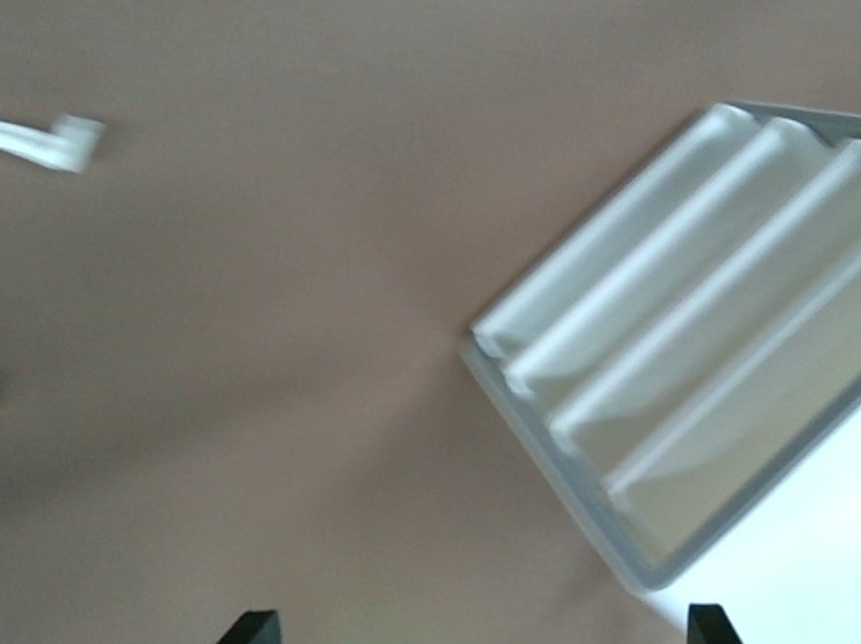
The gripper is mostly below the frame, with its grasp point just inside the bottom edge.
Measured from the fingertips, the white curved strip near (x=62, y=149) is 36.9 cm away.
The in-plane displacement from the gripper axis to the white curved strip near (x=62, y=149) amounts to 24.7 cm left and 16.0 cm up.
